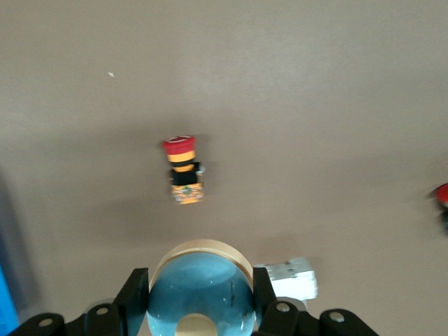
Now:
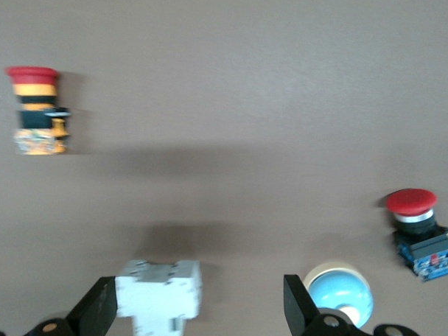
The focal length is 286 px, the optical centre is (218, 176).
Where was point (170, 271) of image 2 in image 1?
[288, 268]
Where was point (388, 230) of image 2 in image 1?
[438, 212]
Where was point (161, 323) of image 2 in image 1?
hidden
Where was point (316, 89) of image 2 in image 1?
[383, 123]
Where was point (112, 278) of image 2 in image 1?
on the gripper
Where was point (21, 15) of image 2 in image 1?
[157, 98]
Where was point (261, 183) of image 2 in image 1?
[347, 194]
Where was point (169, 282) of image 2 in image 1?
[296, 276]
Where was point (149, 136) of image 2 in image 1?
[263, 173]
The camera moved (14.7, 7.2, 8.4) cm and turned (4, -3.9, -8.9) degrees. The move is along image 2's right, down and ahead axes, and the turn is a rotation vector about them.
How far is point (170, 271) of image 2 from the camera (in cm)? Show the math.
Match in image 1: (288, 268)
Lens distortion: small
Corrected for the turn = (288, 268) rotated by (-4, 3.9, 8.9) degrees = (294, 304)
Disparity in x = 294 - 170 = 124 px
Pixels from centre = 294 - 218 = 76 px
Depth = (focal length × move right - pixels from centre × move ahead) / disparity = (286 × 14.7 - 76 × 8.4) / 124 = (4204.2 - 638.4) / 124 = 3565.8 / 124 = 28.8 cm
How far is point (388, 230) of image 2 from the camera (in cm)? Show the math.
Match in image 1: (438, 212)
Lens distortion: small
Corrected for the turn = (438, 212) rotated by (-4, 3.9, 8.9) degrees = (464, 273)
Disparity in x = 464 - 388 = 76 px
Pixels from centre = 464 - 218 = 246 px
Depth = (focal length × move right - pixels from centre × move ahead) / disparity = (286 × 14.7 - 246 × 8.4) / 76 = (4204.2 - 2066.4) / 76 = 2137.8 / 76 = 28.1 cm
